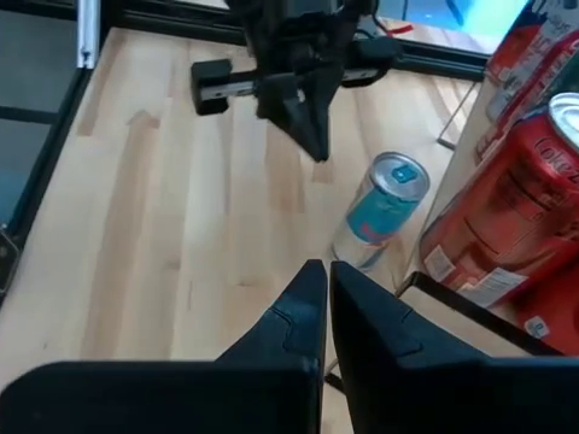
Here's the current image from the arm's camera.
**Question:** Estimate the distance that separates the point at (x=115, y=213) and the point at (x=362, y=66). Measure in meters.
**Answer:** Roughly 0.28 meters in a straight line.

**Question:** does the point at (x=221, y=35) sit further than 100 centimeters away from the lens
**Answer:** no

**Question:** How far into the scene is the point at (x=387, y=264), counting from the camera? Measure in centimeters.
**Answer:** Maybe 43 centimeters.

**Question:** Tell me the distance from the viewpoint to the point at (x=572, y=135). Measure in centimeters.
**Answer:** Estimated at 16 centimeters.

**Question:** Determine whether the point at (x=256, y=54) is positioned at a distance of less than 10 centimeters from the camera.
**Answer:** no

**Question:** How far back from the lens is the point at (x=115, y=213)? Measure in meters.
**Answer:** The point at (x=115, y=213) sits about 0.40 meters away.

